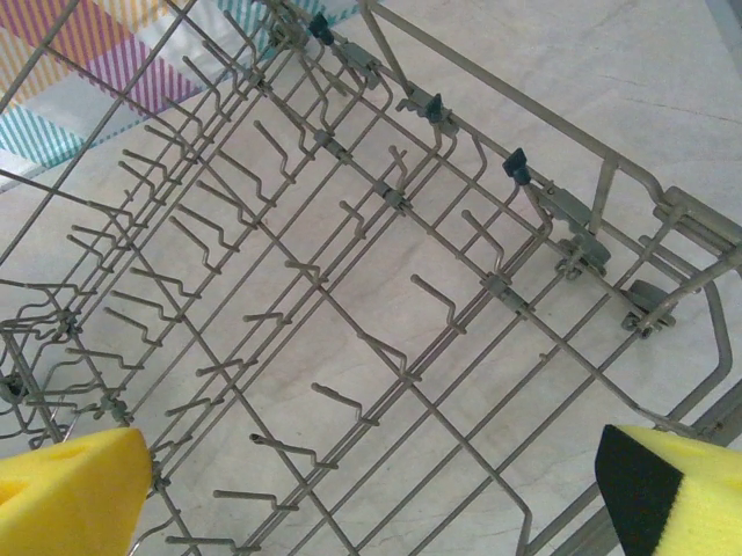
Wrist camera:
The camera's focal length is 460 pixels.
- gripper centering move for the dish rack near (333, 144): Left: 3.1 centimeters and up: 0.3 centimeters
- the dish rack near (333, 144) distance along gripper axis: 34.2 centimeters
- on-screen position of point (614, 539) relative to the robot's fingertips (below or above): Below
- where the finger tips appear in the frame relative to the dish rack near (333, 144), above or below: Below
